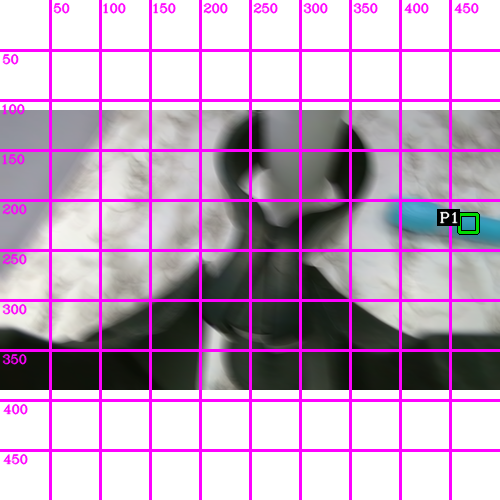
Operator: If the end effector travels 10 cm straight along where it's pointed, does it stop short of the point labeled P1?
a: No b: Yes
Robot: b: Yes
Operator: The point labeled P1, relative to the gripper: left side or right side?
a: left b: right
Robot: b: right
